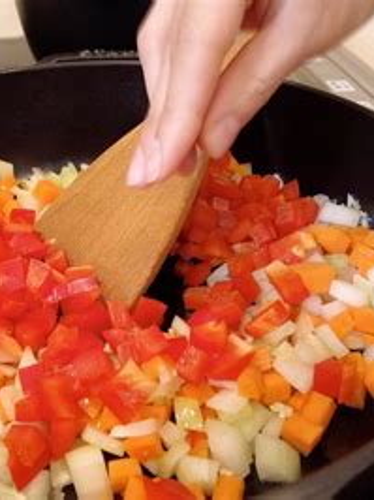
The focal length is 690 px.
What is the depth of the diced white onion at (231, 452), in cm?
25.4
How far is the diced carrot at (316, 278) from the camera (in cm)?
30.9
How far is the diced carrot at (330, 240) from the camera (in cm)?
33.1
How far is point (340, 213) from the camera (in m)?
0.342
